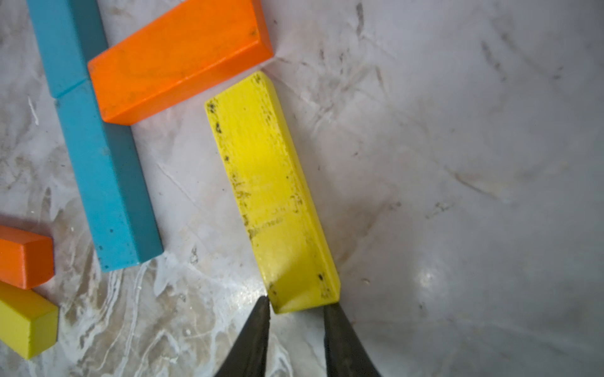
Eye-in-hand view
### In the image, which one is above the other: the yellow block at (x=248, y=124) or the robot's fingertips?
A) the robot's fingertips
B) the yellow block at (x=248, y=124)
B

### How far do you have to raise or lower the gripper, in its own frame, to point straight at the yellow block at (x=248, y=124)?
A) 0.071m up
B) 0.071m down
A

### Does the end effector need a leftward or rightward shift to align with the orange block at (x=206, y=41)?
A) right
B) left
B

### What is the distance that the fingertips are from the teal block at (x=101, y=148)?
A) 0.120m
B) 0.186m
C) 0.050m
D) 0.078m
A

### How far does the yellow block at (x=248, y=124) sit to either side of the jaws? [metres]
0.020m to the left

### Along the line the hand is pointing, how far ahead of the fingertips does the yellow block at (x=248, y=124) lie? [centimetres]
2.2cm

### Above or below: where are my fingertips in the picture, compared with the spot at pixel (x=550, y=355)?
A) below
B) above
B

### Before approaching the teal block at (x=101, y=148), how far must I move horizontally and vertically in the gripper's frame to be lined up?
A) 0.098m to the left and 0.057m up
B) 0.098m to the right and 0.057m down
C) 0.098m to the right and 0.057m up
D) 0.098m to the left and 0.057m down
A

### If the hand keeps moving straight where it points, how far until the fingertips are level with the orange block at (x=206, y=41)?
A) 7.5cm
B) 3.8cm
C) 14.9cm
B

